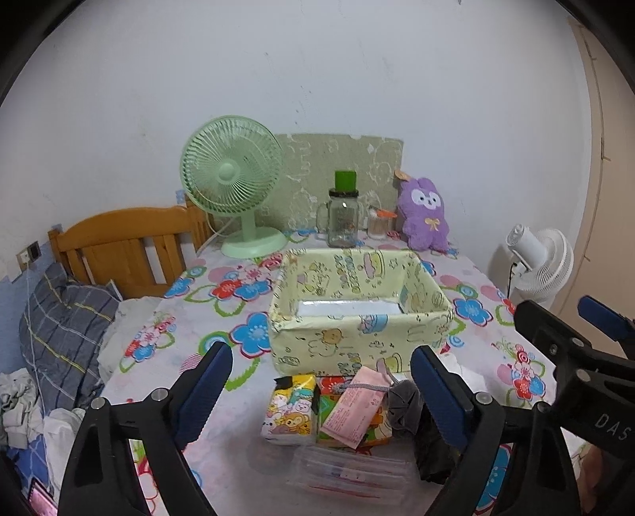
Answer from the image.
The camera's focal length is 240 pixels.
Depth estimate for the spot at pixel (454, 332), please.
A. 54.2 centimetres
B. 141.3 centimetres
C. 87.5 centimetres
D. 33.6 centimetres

D

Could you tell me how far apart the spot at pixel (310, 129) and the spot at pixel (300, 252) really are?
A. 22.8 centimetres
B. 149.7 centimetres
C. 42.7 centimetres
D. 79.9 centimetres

C

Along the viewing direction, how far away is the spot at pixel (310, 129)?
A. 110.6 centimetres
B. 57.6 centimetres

B

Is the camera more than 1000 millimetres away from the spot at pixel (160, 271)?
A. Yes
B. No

B

